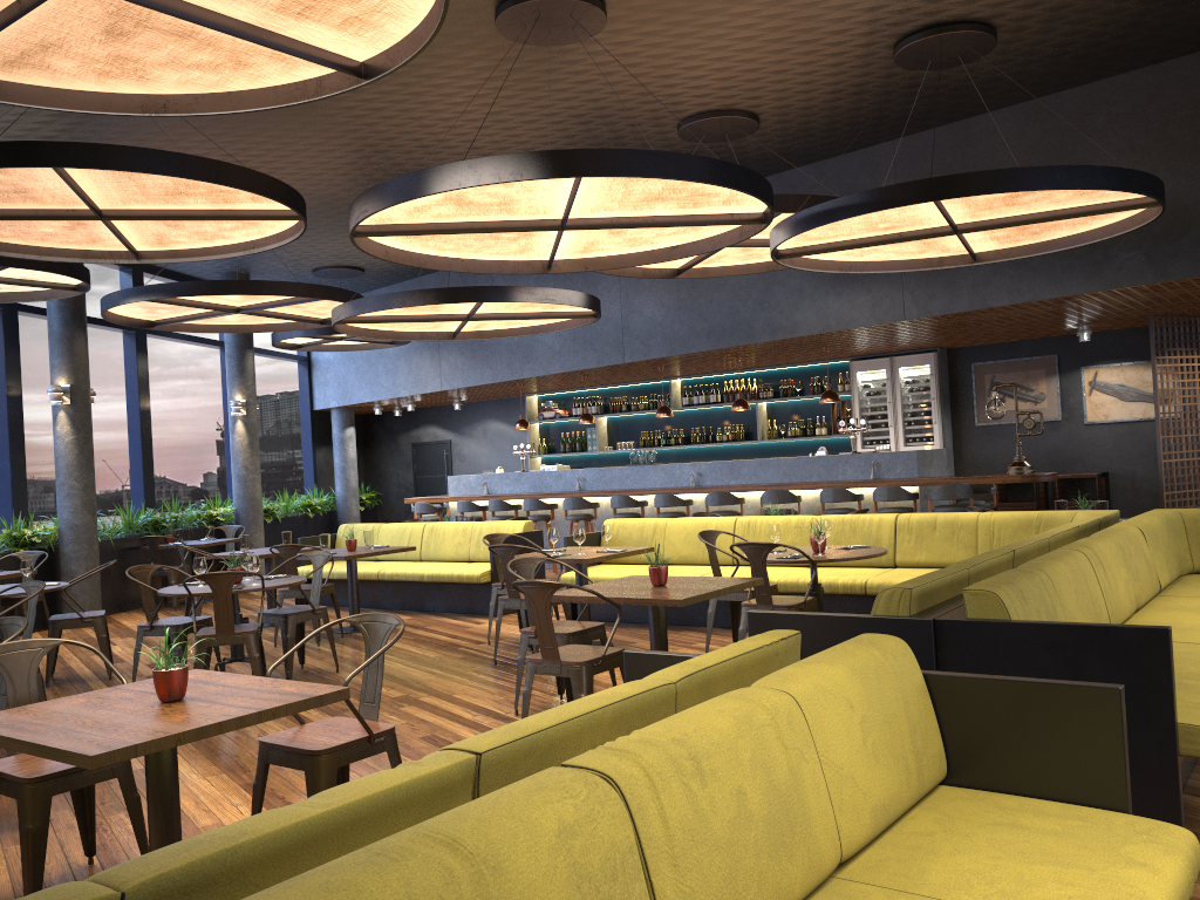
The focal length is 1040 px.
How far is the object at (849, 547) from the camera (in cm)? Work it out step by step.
Endpoints: (836, 548), (872, 546)
True size ≈ 25.5 cm
Apparent size = sqrt((872 - 836)^2 + (548 - 546)^2) = 36 px
Distance = focal length * true size / apparent size = 1040 * 25.5 / 36 = 736.7 cm
